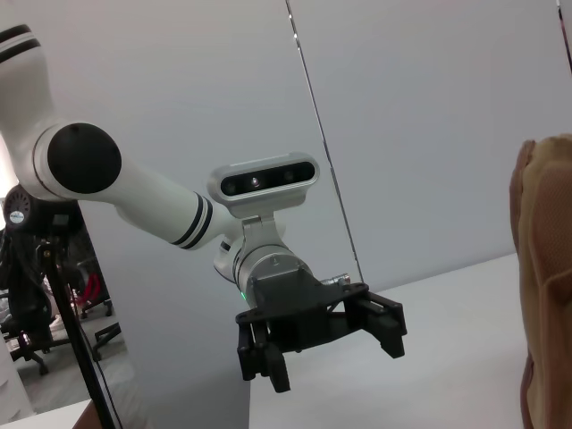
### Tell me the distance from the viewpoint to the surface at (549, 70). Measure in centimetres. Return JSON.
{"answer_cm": 85.4}

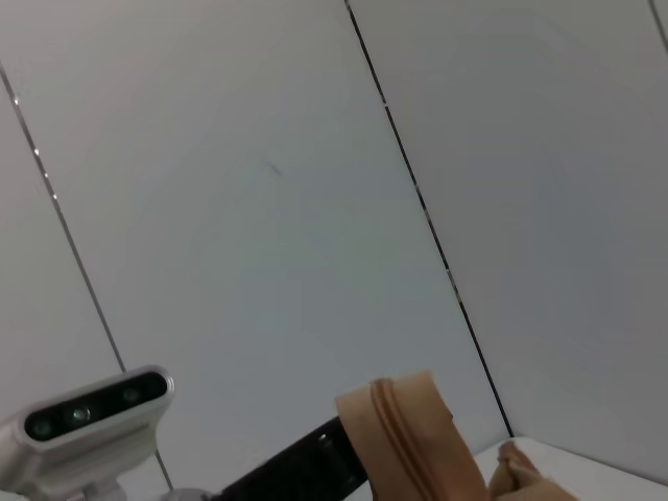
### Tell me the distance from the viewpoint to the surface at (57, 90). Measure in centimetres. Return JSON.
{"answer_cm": 68.6}

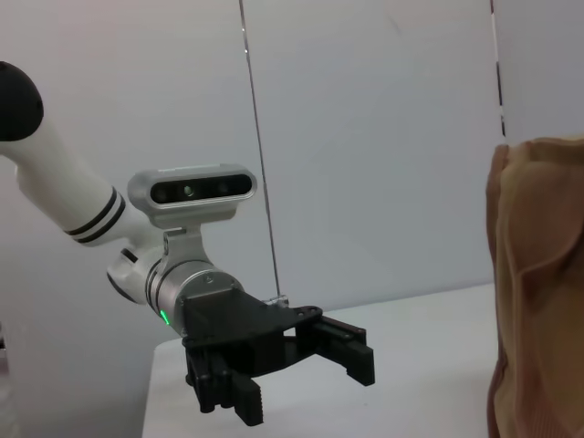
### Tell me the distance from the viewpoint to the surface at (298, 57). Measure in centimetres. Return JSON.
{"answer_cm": 83.3}

